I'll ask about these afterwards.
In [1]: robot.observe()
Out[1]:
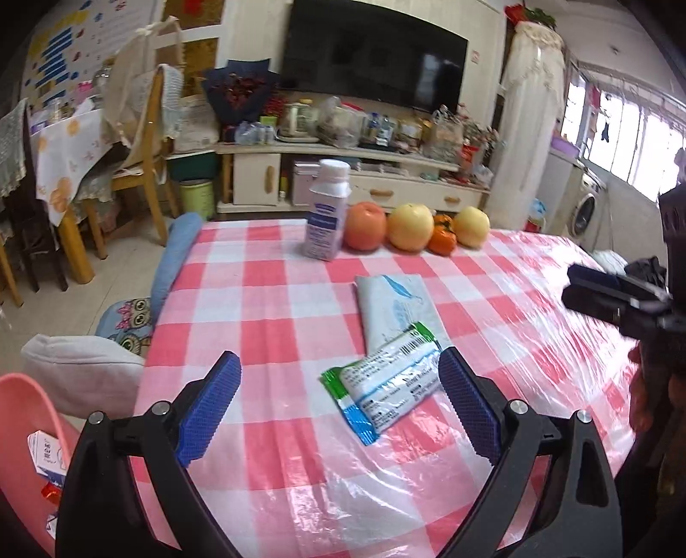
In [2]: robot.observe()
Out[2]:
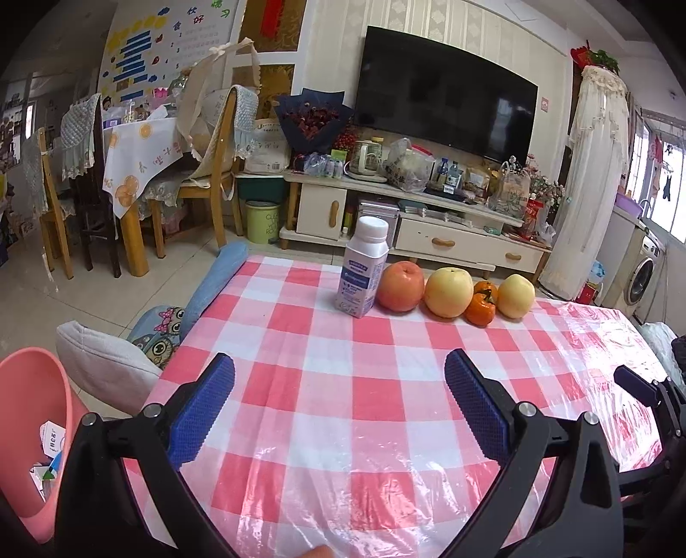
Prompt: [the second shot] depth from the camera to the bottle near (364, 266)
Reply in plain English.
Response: Around 33.2 centimetres.

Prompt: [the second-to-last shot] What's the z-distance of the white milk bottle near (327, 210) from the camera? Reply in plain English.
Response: It's roughly 32.9 centimetres from the lens.

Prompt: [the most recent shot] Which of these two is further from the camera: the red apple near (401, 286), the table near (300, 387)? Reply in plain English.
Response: I think the red apple.

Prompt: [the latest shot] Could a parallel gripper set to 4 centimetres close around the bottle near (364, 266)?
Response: No.

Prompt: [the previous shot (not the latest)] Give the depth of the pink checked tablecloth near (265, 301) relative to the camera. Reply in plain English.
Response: Looks like 29.0 centimetres.

